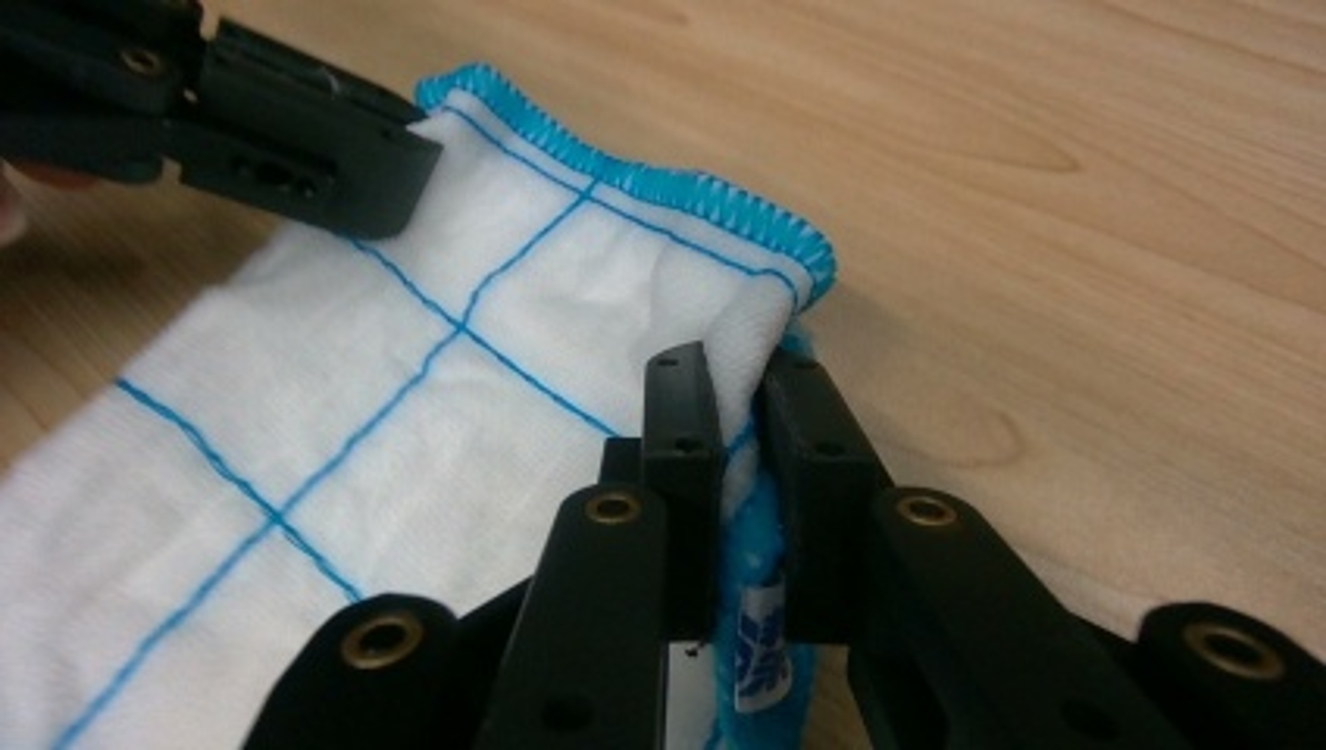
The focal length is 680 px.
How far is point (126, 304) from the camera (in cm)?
14.8
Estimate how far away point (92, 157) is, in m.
0.110
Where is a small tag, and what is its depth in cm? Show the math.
Position in the image: (761, 648)
Endpoints: (764, 589), (764, 707)
Size in the image = 707 - 589 = 118 px
True size: about 1.4 cm
Depth = focal length * true size / size in the image = 680 * 1.4 / 118 = 8.1 cm
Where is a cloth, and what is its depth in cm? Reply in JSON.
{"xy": [333, 451], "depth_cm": 12.3}
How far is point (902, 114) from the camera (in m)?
0.149
